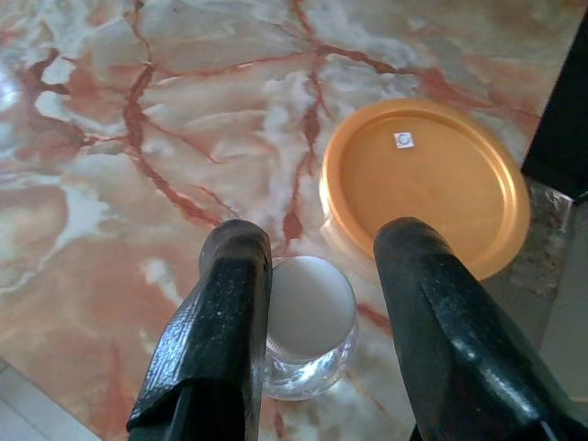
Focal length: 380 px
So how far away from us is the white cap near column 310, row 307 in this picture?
3.8 inches

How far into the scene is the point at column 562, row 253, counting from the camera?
43.4 inches

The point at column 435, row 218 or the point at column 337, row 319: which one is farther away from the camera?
the point at column 435, row 218

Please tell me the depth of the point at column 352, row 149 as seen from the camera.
9.3 inches

